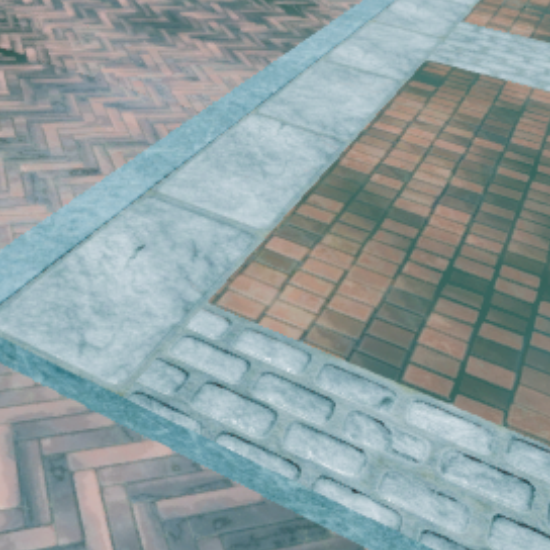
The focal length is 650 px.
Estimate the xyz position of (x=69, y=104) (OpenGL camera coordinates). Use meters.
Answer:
(-1.36, 1.10, -4.31)

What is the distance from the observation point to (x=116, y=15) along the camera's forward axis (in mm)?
5898

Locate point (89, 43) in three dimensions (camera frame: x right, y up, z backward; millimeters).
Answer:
(-1477, 1775, -5254)

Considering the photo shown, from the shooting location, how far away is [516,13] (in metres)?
7.29

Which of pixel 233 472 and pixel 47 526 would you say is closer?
pixel 47 526

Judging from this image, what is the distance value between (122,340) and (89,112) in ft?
7.77

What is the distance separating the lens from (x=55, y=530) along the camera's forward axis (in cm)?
182

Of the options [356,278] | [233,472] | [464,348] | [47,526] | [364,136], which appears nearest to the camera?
[47,526]

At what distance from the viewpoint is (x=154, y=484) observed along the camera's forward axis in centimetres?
204

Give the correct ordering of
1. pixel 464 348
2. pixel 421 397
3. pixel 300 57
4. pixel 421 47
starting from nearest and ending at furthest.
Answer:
1. pixel 421 397
2. pixel 464 348
3. pixel 300 57
4. pixel 421 47

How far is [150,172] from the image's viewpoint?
3422 millimetres

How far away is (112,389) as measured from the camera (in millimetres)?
2156

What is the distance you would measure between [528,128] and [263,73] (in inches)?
70.5

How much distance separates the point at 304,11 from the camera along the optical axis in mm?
6797

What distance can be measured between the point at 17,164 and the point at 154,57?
1994 mm

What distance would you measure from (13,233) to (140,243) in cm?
67

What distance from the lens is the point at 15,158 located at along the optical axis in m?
3.62

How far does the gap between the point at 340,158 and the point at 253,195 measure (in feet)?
2.59

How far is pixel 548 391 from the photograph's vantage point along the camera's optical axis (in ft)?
8.69

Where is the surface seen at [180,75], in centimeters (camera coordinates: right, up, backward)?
(-73, 142, -500)

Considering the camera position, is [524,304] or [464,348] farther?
[524,304]

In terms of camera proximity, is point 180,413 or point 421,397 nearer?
point 180,413

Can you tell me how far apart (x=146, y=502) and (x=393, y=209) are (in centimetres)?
220
